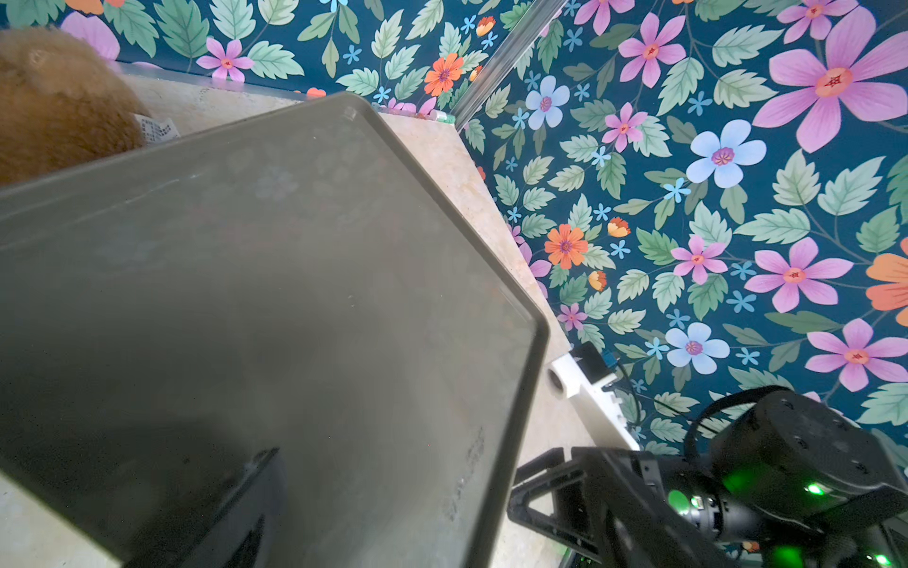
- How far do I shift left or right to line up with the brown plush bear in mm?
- It's 200 mm left.
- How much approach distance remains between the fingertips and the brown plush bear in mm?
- 131 mm more.
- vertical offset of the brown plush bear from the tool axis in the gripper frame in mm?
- Target offset 94 mm up.
